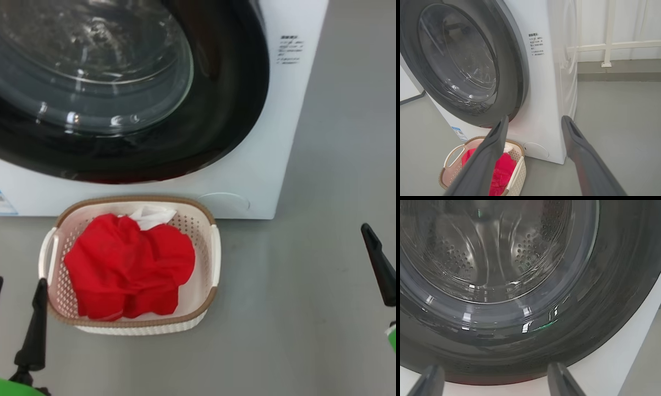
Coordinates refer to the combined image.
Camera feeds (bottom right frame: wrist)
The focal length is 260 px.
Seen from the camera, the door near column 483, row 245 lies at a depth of 40.6 centimetres.
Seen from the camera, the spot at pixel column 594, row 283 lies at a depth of 39.9 centimetres.
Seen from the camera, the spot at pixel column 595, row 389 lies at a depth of 53.3 centimetres.
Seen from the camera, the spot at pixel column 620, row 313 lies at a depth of 41.4 centimetres.
